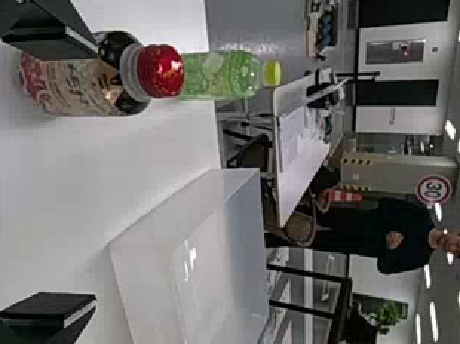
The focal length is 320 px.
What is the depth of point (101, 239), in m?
0.355
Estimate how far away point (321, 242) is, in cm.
245.7
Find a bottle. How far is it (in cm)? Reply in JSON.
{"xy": [109, 85], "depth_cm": 22.9}
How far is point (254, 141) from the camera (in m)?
1.728
